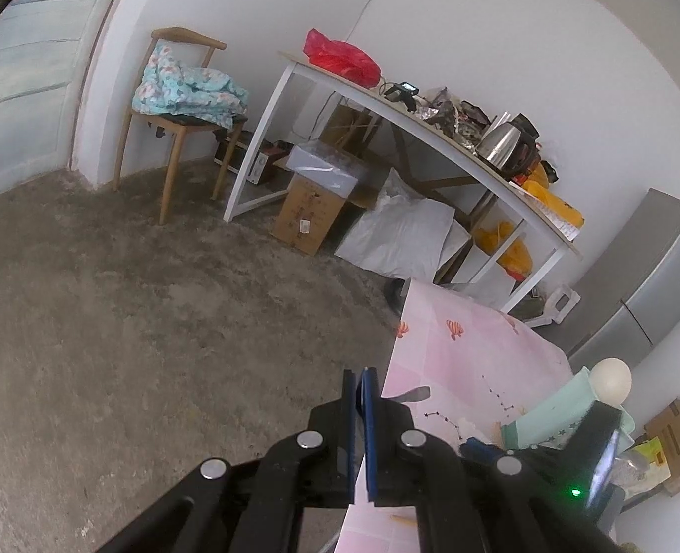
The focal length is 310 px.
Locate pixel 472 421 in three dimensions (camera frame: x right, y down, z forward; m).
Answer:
(0.163, 0.176, 0.319)

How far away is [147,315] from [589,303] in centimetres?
243.2

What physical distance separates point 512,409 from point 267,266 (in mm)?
961

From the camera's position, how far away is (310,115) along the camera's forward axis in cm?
194.4

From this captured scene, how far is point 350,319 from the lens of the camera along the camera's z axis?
1.147 meters

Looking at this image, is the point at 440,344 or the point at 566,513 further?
the point at 440,344

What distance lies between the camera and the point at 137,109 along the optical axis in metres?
0.760

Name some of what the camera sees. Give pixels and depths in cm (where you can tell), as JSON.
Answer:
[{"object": "metal spoon", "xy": [411, 394], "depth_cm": 31.1}, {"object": "white ball", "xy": [613, 377]}]

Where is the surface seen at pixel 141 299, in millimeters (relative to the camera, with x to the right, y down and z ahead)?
(-572, 51, 747)

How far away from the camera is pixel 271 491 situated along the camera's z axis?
58mm

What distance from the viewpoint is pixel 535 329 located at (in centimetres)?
202.4

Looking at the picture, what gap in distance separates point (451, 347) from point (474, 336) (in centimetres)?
9.4

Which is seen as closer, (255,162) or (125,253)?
(125,253)

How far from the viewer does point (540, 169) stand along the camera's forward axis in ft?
4.734

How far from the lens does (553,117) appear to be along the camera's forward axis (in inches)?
59.06

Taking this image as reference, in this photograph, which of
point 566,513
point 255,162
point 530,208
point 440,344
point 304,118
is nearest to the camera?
point 566,513

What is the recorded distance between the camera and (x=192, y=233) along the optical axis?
106.3cm

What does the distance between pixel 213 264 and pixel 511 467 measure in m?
1.063
